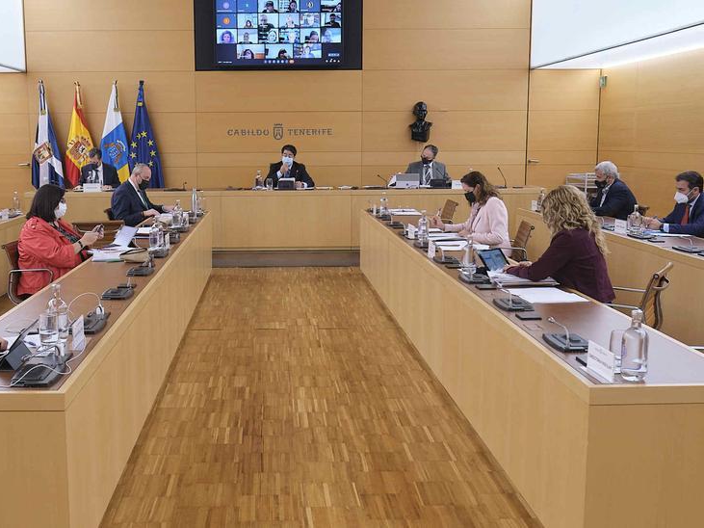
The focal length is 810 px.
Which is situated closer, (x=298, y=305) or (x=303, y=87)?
(x=298, y=305)

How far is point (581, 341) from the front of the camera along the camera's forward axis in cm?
329

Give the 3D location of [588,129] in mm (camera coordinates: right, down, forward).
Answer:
(3518, -2006, 12383)

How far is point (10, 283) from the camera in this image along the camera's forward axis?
19.4 feet

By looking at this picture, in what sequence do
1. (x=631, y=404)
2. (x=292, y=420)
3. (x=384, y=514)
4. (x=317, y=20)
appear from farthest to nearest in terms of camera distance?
(x=317, y=20) → (x=292, y=420) → (x=384, y=514) → (x=631, y=404)

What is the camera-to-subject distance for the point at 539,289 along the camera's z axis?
181 inches

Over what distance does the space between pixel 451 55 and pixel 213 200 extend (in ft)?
13.9

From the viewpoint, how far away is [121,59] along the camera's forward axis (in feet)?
37.3

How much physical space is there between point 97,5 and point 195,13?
4.62ft

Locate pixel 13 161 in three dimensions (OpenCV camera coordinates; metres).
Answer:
(-4.98, -1.51, 11.56)

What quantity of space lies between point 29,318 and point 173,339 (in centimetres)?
210

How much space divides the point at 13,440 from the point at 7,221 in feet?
20.9

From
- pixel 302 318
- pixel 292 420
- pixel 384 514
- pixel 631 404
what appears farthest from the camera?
pixel 302 318

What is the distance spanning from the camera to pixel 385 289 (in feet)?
25.7

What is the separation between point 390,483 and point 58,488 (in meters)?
1.72

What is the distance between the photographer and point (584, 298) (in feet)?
14.4

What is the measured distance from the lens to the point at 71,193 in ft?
32.8

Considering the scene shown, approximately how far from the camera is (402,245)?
22.0ft

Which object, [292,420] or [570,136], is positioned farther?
[570,136]

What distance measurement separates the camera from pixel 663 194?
10670 mm

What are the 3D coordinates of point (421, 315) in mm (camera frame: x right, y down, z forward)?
(495, 373, 5898)

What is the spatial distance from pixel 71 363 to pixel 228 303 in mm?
5131

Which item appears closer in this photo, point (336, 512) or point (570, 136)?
point (336, 512)
